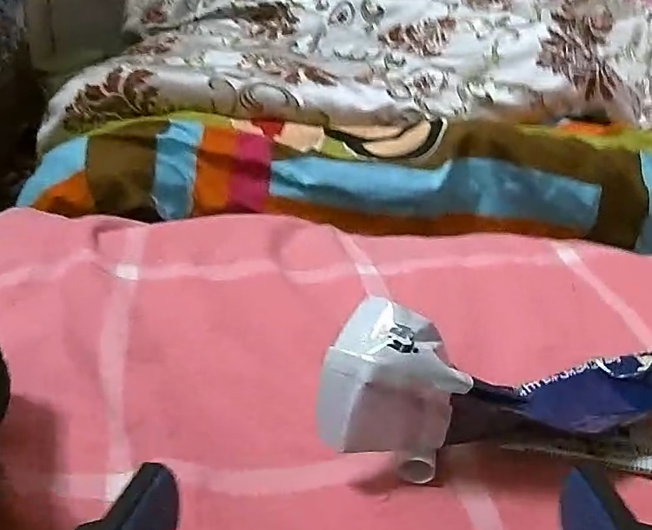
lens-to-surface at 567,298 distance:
22.4 cm
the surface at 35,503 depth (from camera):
13.1 cm
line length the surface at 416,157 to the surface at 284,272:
38.3 cm
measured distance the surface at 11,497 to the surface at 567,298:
23.2 cm
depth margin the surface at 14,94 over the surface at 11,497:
115.6 cm
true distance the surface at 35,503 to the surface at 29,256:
13.4 cm
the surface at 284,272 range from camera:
23.4 cm
